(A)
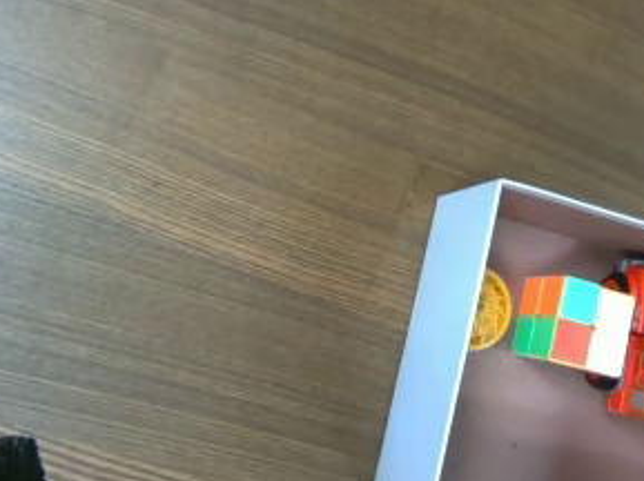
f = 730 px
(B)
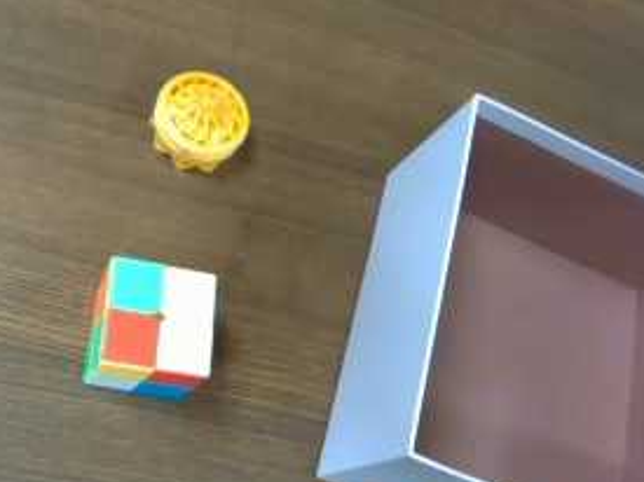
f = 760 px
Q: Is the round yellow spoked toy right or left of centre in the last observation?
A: left
